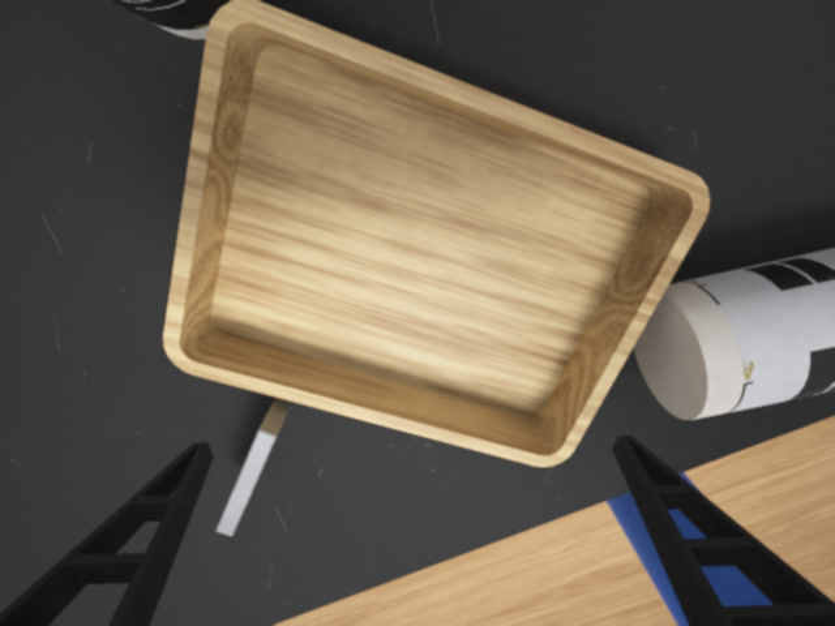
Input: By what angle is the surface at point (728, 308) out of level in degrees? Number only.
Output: 56
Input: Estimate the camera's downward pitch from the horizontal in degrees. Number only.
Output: 69
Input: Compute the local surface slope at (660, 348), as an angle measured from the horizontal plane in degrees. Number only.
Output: 90
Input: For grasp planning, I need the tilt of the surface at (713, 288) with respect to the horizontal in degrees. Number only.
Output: 80
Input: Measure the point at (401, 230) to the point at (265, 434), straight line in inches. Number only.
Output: 4.8
